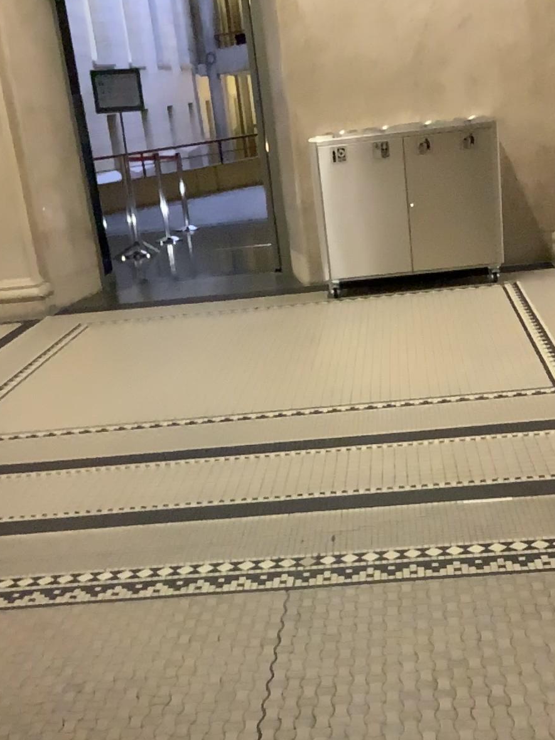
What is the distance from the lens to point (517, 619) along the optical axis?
2510 millimetres

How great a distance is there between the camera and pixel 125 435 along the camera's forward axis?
4.30m

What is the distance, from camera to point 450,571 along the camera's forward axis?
281 cm

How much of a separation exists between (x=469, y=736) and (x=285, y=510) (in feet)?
4.58

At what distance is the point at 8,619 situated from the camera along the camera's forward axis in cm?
287

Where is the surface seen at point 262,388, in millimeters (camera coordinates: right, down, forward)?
(-71, 87, 4784)

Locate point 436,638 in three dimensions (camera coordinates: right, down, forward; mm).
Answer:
(399, 672, 2477)

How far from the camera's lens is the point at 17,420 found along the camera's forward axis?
4.68 meters

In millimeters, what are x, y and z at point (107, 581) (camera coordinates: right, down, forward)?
(-515, 639, 3031)

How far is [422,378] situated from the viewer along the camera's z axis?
4.67 metres

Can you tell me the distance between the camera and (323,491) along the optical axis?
3489 millimetres

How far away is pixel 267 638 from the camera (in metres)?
2.59

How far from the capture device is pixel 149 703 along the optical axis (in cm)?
235
